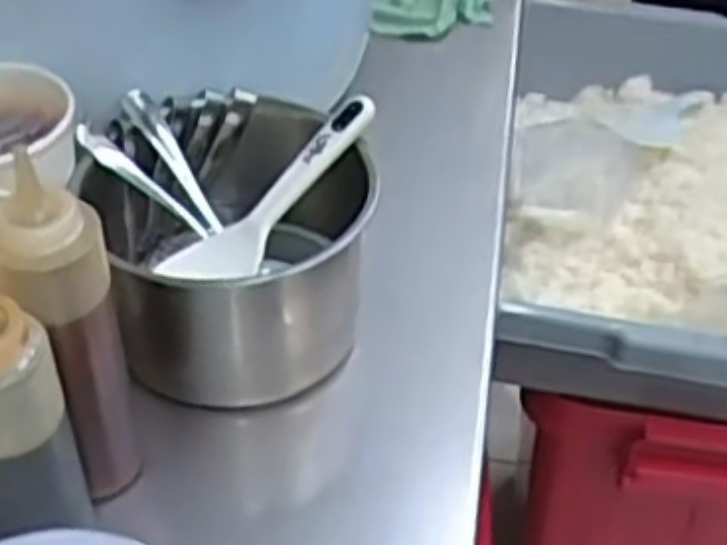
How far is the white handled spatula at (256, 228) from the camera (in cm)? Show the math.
Endpoints: (167, 278), (373, 101)
Real size ≈ 16.3 cm
Size in pixels = √((373 - 167)² + (278 - 101)²) = 272 px
Focal length ≈ 1110 px
Depth = focal length × real size / size in pixels = 1110 × 16.3 / 272 = 66.5 cm
